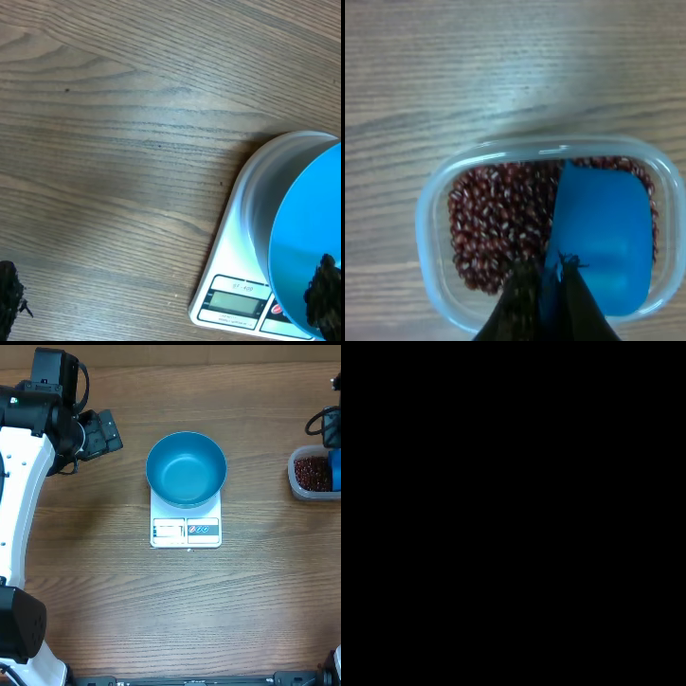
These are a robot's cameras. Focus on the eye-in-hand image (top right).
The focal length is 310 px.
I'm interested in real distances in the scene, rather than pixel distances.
Query: Say how far point <664, 102> is from point <578, 167>. Reply in plain English.
Result: Measured in 3D, the distance from point <664, 102> to point <578, 167> is 4.2 inches.
Query: How far does point <465, 63> sit from point <670, 259>? Reply in plain English.
Result: The distance of point <670, 259> from point <465, 63> is about 7.8 inches.
Query: Now find how far point <375, 173> is from point <486, 84>. Reply in plain English.
Result: The direct distance between point <486, 84> and point <375, 173> works out to 4.3 inches.
Query: Point <664, 102> is it farther from camera than point <670, 259>? Return a boolean.
Result: True
Query: Point <578, 167> is it farther from camera than point <375, 173>? Return a boolean.
Result: False
Query: Which one is deeper in the image, point <465, 63> or point <515, 258>? Reply in plain English.
Result: Between point <515, 258> and point <465, 63>, the one lying at greater depth is point <465, 63>.
Query: Work out how far point <486, 84> is from the camera's viewpoint. Reply in plain English.
Result: Point <486, 84> is at a depth of 9.3 inches.
